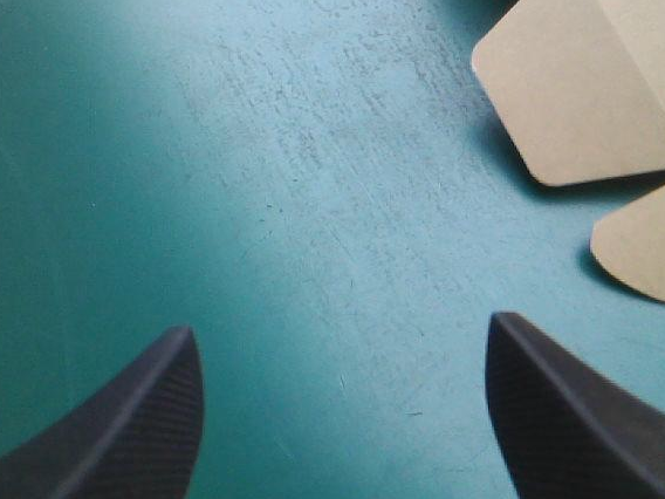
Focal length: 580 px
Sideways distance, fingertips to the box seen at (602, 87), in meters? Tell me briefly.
Best guess: 0.168 m right.
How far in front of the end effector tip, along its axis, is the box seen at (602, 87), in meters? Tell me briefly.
0.267 m or so.
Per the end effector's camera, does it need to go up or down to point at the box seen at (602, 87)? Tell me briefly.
Up, in the image.
